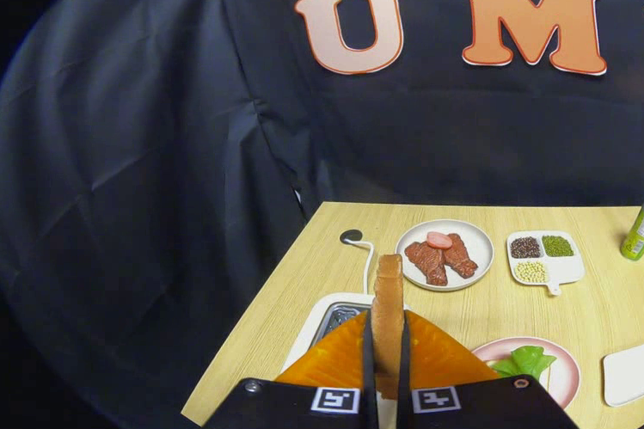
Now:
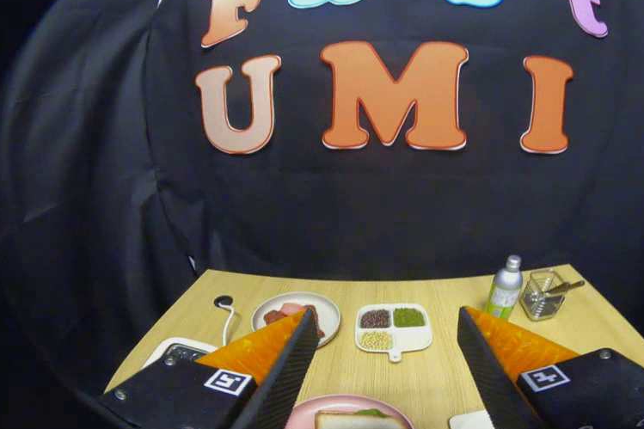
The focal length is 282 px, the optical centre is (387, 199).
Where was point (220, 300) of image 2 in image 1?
[347, 235]
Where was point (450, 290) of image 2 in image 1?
[586, 218]
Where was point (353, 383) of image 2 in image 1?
[515, 320]
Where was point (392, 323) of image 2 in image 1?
[543, 252]
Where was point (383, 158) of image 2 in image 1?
[526, 78]
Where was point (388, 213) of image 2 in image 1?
[529, 138]
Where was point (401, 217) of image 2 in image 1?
[542, 142]
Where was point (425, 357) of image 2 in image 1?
[577, 289]
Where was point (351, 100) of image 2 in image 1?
[492, 18]
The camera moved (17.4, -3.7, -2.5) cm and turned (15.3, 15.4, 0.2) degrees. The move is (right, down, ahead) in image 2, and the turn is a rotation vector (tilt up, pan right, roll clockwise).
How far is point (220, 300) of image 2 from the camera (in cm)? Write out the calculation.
Same point in image 1: (347, 235)
Lens distortion: too large to triangulate
Depth by eye ≈ 58.3 cm
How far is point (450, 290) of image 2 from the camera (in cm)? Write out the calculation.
Same point in image 1: (586, 218)
Lens distortion: too large to triangulate
Depth by eye ≈ 68.5 cm
